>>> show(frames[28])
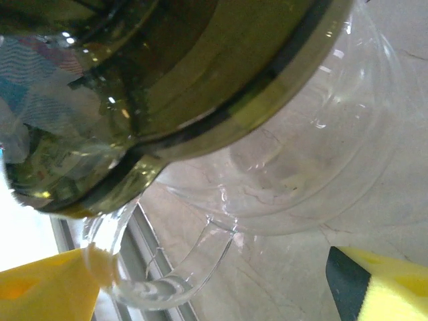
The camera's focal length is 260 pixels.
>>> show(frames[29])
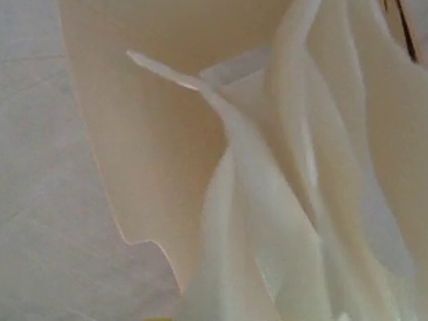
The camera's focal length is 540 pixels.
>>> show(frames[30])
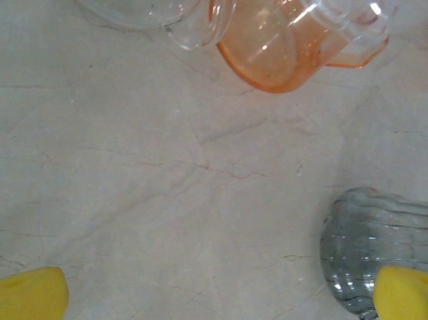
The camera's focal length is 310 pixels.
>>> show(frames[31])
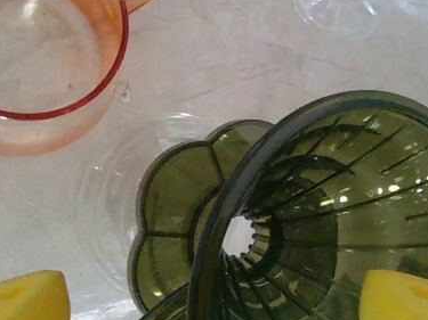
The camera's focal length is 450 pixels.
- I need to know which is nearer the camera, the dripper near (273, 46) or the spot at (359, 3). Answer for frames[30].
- The spot at (359, 3)
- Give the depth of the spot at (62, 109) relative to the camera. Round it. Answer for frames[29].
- 20 centimetres
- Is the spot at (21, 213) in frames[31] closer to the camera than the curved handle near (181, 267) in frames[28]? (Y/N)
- N
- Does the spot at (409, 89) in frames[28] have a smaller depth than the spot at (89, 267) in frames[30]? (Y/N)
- Y
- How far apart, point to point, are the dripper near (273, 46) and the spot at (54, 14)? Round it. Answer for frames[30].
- 17 centimetres
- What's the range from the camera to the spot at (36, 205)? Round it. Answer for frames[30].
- 17 centimetres
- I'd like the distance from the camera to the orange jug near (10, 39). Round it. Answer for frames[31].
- 23 centimetres
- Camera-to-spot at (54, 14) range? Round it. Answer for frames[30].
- 19 centimetres
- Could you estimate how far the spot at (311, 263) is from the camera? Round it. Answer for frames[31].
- 18 centimetres
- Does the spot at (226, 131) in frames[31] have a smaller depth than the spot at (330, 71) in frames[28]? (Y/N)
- N
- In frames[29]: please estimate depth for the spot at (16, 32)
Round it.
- 21 centimetres
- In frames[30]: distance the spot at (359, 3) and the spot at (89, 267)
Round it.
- 22 centimetres
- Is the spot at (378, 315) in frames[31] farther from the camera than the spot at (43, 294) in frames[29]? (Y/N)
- N
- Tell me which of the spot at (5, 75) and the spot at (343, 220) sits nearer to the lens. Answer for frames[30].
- The spot at (5, 75)
